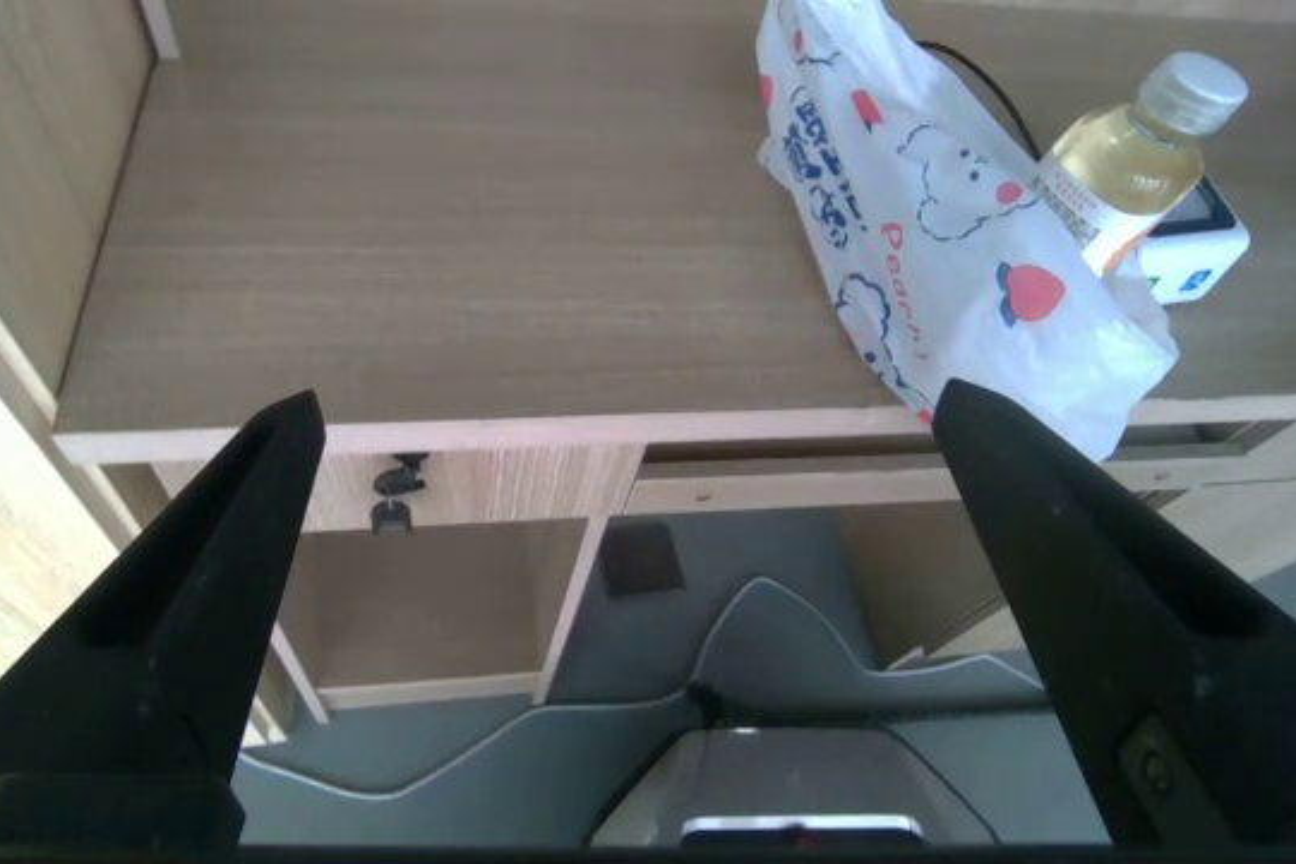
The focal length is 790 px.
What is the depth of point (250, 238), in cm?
46.9
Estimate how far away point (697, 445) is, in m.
0.529
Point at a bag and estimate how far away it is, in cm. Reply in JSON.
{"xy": [970, 298], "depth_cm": 37.4}
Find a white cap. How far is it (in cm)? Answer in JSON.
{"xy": [1194, 92], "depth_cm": 36.1}
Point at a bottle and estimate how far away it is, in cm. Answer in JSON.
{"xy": [1119, 169], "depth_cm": 39.0}
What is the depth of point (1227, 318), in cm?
55.1
